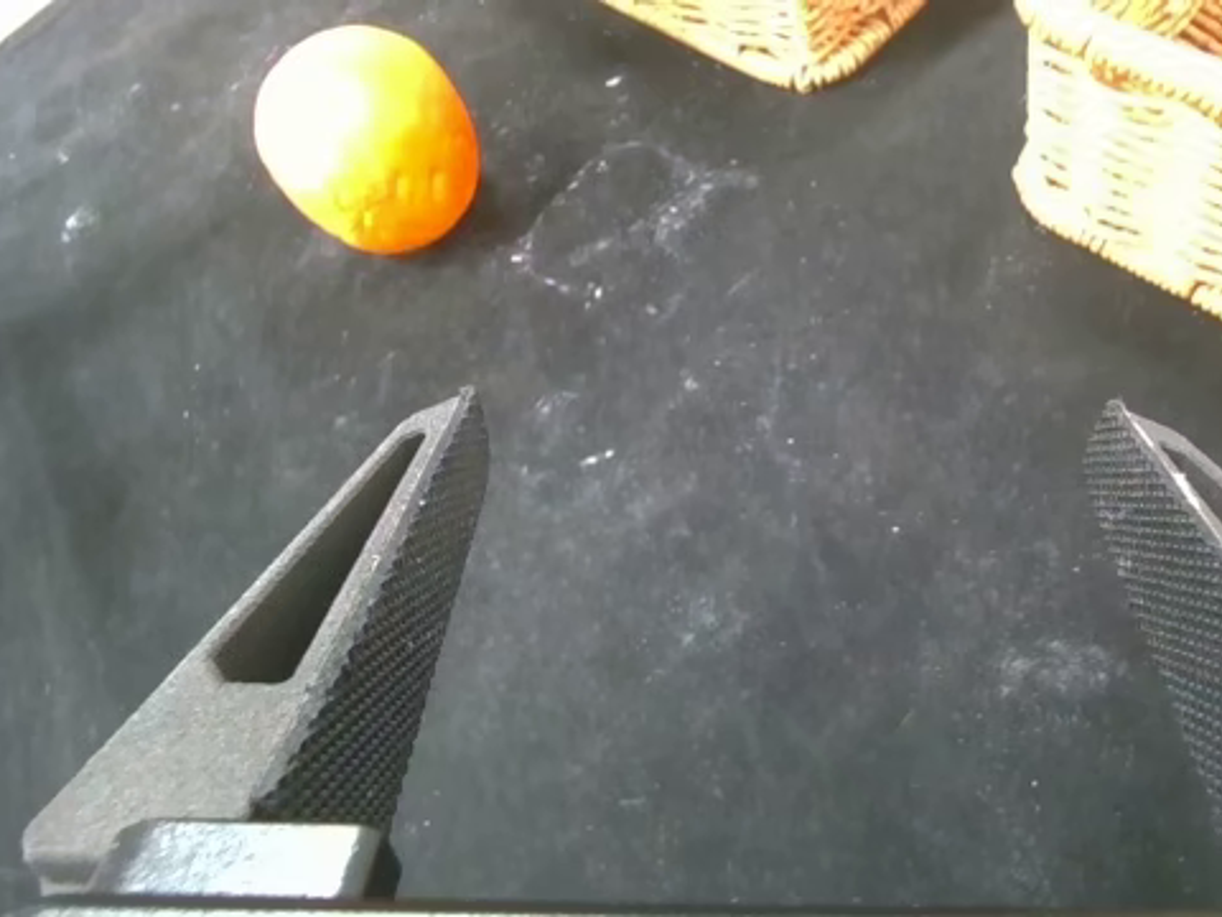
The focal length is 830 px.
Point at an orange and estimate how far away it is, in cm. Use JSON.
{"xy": [365, 131], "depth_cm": 28.0}
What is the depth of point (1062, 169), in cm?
23.0
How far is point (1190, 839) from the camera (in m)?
0.166
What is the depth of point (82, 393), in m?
0.353
